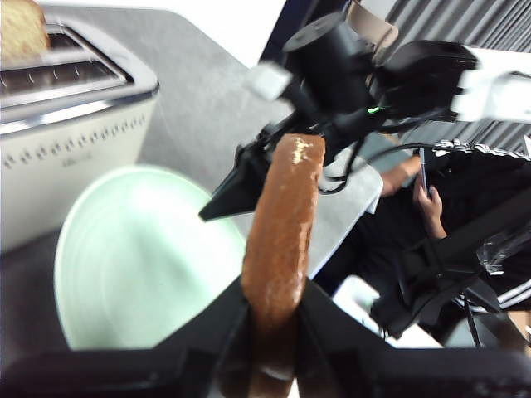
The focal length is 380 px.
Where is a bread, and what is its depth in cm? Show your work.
Pixel: (282, 207)
Edges: (243, 261), (307, 270)
Apparent size = √((307 - 243)² + (270 - 261)²) = 65 px
Actual size ≈ 1.7 cm
Distance = focal length × actual size / apparent size = 380 × 1.7 / 65 = 9.9 cm
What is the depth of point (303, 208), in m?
0.10
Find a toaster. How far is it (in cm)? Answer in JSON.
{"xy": [66, 133], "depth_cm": 32.8}
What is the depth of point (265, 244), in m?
0.10
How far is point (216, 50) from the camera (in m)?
1.04
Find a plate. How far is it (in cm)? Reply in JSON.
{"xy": [133, 257], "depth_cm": 33.8}
